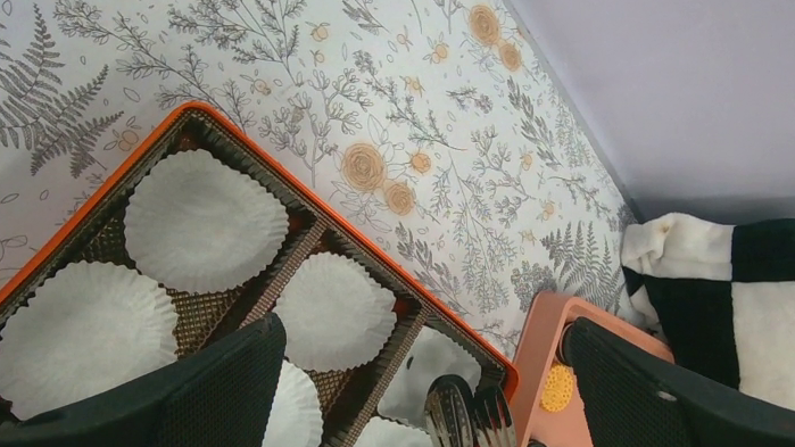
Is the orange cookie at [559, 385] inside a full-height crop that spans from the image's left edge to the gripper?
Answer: No
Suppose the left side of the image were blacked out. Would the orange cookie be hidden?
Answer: No
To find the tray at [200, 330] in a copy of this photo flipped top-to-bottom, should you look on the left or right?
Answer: Left
